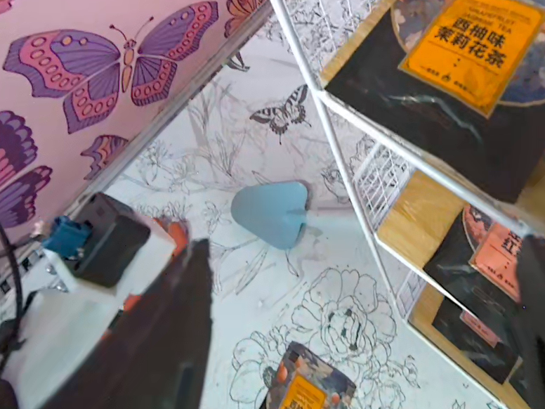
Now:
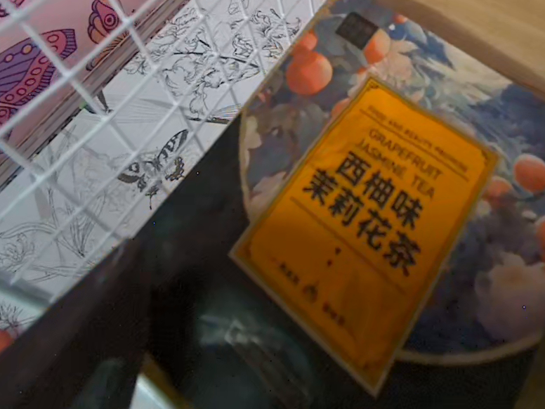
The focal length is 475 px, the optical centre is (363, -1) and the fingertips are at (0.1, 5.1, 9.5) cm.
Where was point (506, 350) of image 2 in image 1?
out of view
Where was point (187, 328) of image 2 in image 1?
[379, 100]
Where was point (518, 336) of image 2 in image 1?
out of view
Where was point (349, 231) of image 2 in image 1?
[464, 51]
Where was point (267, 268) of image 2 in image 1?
[420, 70]
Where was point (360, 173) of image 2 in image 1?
[467, 26]
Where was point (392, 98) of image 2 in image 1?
out of view
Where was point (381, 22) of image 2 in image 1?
out of view
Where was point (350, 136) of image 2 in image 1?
[458, 11]
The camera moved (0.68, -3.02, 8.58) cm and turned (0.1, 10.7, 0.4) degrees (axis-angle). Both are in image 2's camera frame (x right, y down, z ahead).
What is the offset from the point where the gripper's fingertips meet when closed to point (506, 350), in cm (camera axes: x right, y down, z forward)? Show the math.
Match in image 1: out of view, so can't triangulate
Estimated depth ≈ 8.7 cm
Right of the camera ≈ 2.6 cm
Down from the camera ≈ 6.0 cm
From the fingertips = (right, down, depth) - fingertips = (2.6, 6.0, 8.7) - (0.1, 5.1, 9.5) = (2.5, 0.9, -0.8) cm
Between the fingers? maybe
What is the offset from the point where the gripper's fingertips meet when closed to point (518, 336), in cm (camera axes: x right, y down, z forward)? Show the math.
Match in image 1: out of view, so can't triangulate
Estimated depth ≈ 8.8 cm
Right of the camera ≈ 2.9 cm
Down from the camera ≈ 5.8 cm
From the fingertips = (right, down, depth) - fingertips = (2.9, 5.8, 8.8) - (0.1, 5.1, 9.5) = (2.8, 0.7, -0.7) cm
Between the fingers? maybe
